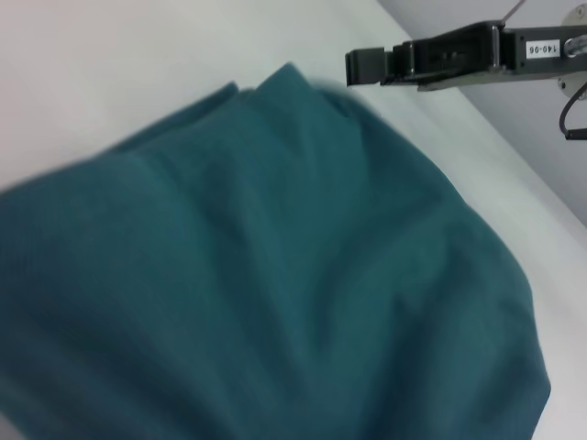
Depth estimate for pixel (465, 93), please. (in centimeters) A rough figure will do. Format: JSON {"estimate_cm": 74}
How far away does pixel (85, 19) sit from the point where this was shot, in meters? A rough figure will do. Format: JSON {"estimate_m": 0.32}
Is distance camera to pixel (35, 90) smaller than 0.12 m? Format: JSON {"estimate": false}
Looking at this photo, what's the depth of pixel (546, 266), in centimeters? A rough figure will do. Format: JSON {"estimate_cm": 52}
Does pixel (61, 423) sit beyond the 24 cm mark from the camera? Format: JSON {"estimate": false}
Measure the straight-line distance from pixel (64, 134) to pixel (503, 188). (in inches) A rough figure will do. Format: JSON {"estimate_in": 18}
